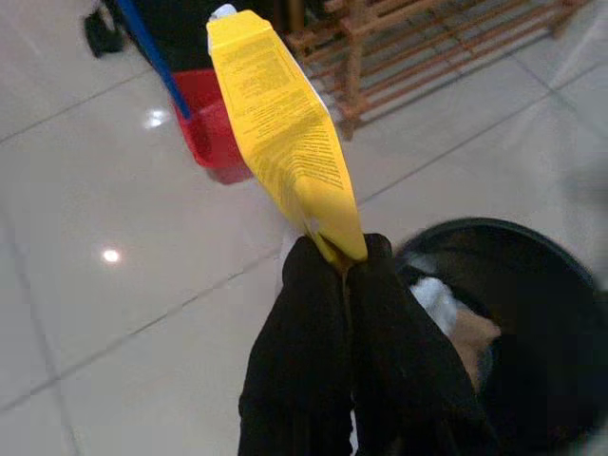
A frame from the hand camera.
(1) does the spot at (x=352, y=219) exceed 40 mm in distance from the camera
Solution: Yes
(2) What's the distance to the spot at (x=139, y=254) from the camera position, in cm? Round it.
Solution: 72 cm
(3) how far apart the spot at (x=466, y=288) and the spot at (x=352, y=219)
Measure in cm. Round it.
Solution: 54 cm
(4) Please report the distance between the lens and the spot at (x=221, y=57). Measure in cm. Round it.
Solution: 16 cm
